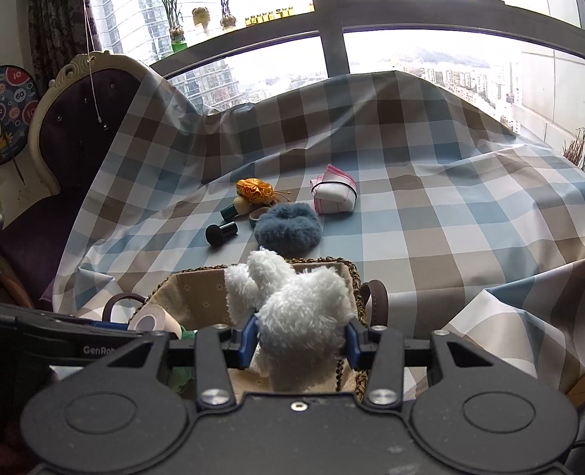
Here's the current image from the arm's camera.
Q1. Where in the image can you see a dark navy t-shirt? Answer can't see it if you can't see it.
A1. can't see it

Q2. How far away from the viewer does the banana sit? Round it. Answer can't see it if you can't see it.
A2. can't see it

